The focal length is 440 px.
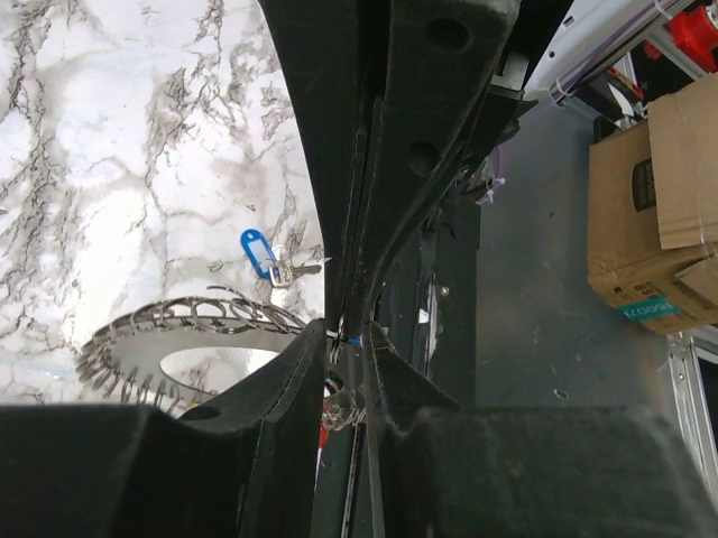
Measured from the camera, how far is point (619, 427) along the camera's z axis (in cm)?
3.2

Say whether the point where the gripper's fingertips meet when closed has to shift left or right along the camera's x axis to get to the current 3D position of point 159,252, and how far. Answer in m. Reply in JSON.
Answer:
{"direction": "left", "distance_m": 0.157}

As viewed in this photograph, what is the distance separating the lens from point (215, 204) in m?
0.39

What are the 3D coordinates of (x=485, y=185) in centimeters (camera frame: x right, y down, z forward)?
(16.2, -11.7, 57.5)

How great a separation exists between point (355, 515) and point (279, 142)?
1.156ft

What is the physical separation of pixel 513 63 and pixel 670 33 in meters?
1.42

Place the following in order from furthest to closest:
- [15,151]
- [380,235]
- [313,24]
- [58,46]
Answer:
[58,46] > [15,151] > [380,235] > [313,24]

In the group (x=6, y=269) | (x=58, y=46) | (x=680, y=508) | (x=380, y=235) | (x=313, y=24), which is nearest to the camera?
(x=680, y=508)

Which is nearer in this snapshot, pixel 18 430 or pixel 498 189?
pixel 18 430

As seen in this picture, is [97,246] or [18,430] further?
[97,246]

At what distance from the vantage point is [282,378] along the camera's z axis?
0.09 meters

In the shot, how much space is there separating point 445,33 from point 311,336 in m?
0.08

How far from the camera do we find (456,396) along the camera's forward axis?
0.45 meters

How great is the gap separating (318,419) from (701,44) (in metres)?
1.51

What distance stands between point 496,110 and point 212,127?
1.155ft

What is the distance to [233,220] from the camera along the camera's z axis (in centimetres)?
39.3

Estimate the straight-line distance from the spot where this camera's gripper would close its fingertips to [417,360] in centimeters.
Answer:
30.5

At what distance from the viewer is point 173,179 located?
378 mm

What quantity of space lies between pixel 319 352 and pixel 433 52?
3.08 inches

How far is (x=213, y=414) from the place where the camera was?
7.2 cm

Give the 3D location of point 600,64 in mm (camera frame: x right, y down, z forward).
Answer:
(387, -340, 703)

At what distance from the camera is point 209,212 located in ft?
1.26

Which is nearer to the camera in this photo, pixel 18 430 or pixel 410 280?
pixel 18 430

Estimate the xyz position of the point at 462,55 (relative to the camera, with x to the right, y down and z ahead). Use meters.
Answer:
(0.019, -0.040, 0.080)

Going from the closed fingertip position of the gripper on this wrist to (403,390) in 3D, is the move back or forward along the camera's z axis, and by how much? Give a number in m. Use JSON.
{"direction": "back", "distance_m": 0.064}

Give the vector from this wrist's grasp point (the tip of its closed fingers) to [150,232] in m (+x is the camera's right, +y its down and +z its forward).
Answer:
(-0.165, -0.053, 0.205)

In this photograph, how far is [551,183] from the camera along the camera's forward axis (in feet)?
2.17
